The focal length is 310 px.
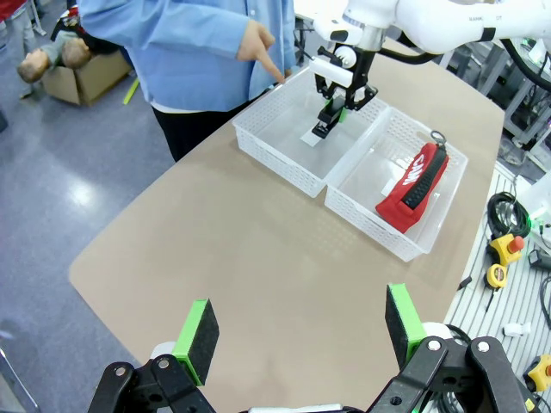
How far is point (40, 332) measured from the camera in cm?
115.1

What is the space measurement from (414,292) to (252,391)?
329 mm

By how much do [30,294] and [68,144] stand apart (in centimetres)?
102.6

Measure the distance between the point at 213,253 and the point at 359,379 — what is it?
0.322 metres

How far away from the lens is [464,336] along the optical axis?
605 mm

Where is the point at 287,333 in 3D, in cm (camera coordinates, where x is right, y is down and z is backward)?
(1.5, 19.3, -47.0)

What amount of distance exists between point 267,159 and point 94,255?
0.373 m

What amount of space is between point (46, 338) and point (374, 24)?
1.740m

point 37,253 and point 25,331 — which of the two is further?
point 37,253

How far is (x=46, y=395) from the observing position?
994 mm

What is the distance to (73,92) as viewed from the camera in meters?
1.755

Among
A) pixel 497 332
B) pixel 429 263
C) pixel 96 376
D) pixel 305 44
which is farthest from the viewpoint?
pixel 305 44

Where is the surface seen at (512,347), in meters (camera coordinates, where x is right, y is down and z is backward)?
(0.615, 0.355, -0.596)

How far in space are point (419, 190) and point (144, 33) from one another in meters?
0.556

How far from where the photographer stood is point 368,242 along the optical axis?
563 millimetres

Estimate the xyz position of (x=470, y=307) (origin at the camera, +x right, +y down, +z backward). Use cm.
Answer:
(48.0, 23.9, -65.1)

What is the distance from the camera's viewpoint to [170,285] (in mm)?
488

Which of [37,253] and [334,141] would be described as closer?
[334,141]

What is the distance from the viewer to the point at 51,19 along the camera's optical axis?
8.642 feet

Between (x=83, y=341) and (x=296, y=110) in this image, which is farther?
(x=83, y=341)

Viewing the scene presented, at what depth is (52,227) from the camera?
4.727ft

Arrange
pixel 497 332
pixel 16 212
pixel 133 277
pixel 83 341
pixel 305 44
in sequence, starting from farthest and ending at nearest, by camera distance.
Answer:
pixel 305 44, pixel 16 212, pixel 83 341, pixel 497 332, pixel 133 277

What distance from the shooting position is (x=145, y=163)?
169.9 centimetres
